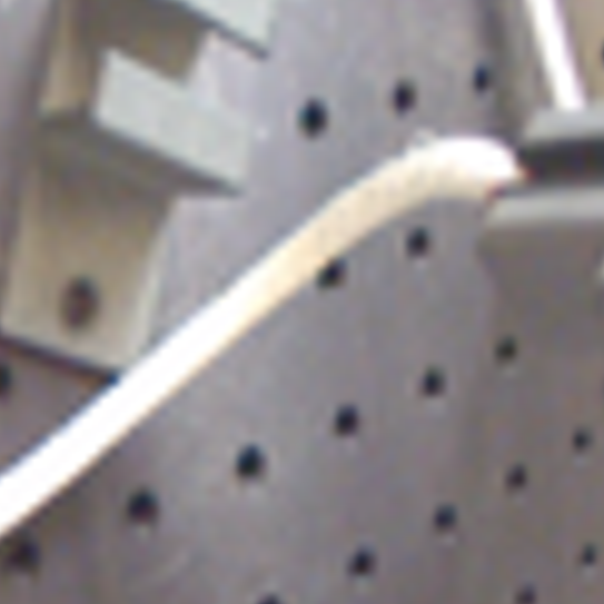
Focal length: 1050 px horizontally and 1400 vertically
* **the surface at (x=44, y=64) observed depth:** 17.5 cm
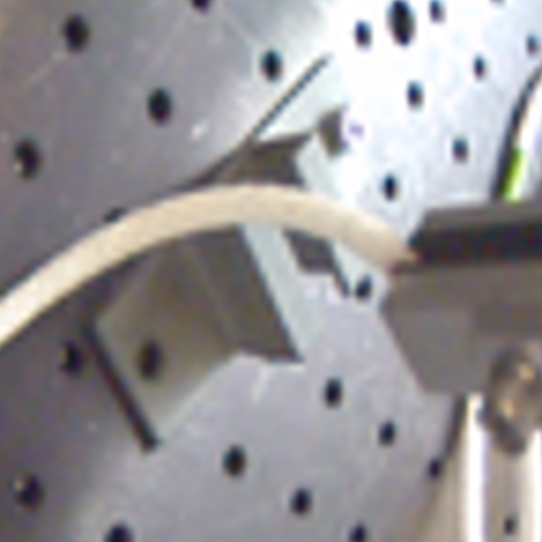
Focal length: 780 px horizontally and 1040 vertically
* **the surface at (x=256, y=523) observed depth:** 19.6 cm
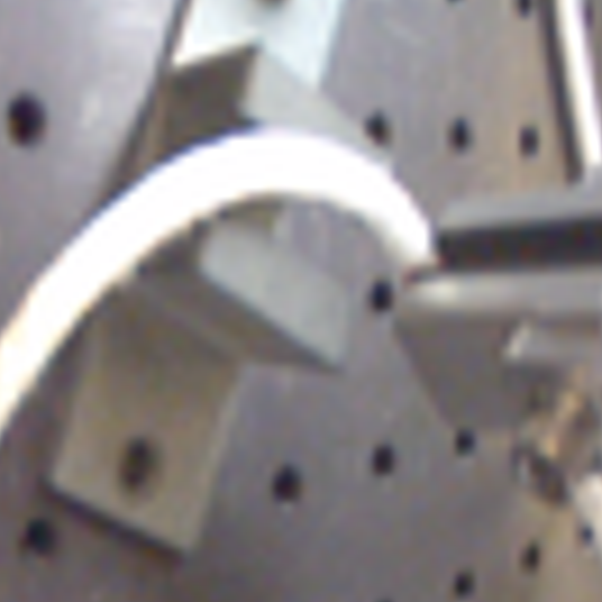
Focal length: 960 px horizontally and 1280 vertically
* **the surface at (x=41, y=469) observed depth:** 14.1 cm
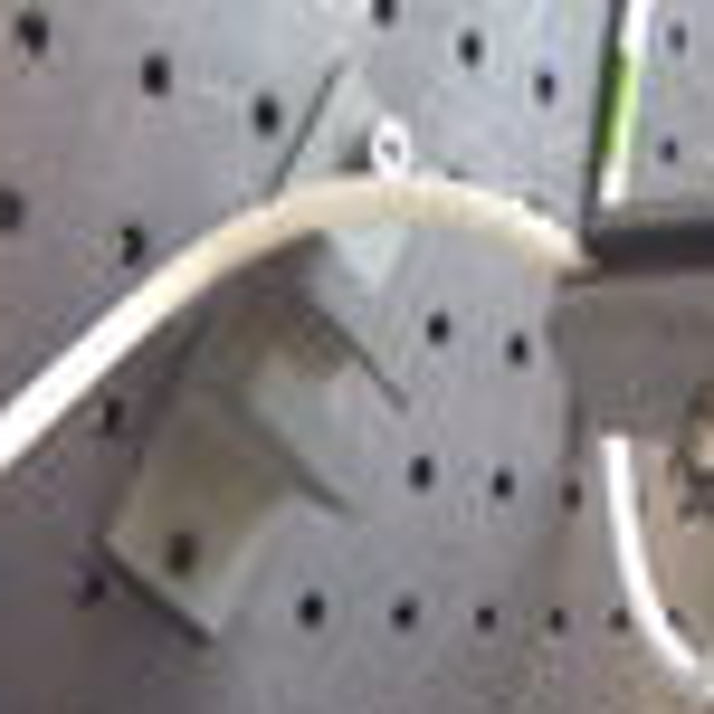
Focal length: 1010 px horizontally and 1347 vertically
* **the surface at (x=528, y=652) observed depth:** 24.0 cm
